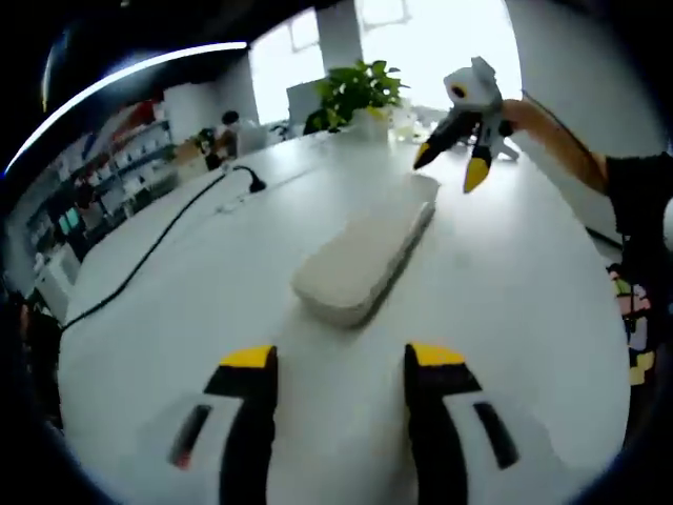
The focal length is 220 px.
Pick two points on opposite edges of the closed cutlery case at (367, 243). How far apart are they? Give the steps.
True span ~ 6.1 cm
Opposite edges: (345, 229), (404, 268)
Span in the image = sqrt((404 - 345)**2 + (268 - 229)**2) = 71 px
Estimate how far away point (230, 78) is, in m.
3.131
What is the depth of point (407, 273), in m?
0.179
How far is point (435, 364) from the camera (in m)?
0.080
